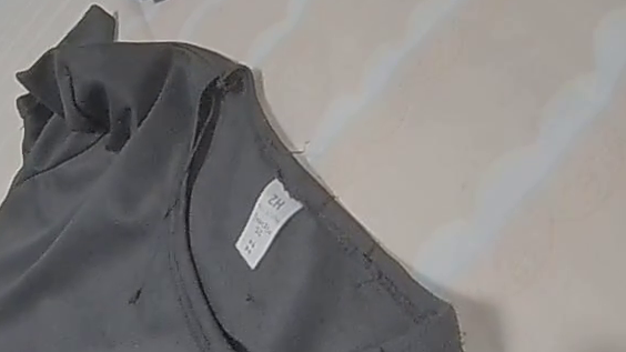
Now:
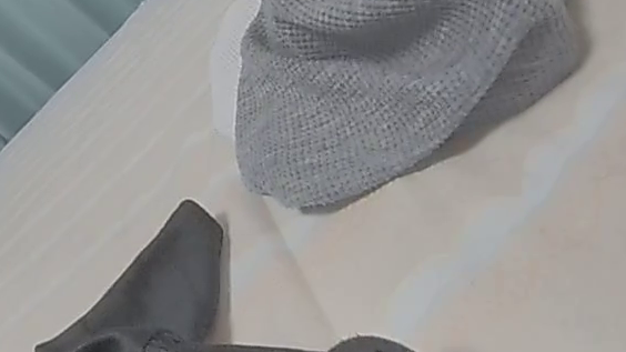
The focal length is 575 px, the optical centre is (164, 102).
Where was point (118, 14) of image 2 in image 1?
out of view
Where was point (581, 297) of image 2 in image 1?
[244, 10]
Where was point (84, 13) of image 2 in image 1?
out of view
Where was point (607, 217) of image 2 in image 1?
out of view
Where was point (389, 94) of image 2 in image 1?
out of view
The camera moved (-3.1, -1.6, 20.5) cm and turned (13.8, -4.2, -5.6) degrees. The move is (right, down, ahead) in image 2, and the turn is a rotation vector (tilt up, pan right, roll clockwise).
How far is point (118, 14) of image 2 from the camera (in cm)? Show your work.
In image 1: out of view, so can't triangulate
Depth by eye ≈ 148.0 cm
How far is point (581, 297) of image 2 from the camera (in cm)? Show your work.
In image 1: (244, 10)
Lens distortion: too large to triangulate
Depth by eye ≈ 11.8 cm
